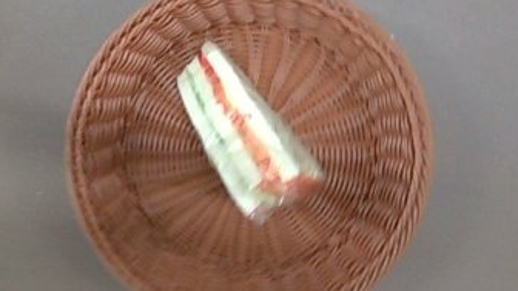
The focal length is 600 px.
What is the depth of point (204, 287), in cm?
52.1
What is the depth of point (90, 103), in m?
0.475
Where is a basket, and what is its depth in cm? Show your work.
Position in the image: (162, 220)
Opposite edges: (67, 152), (432, 152)
Size in the image = 432 - 67 = 365 px
Physical size ≈ 29.3 cm
Distance from the camera = focal length × physical size / size in the image = 600 × 29.3 / 365 = 48.2 cm
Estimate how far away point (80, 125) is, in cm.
47.8
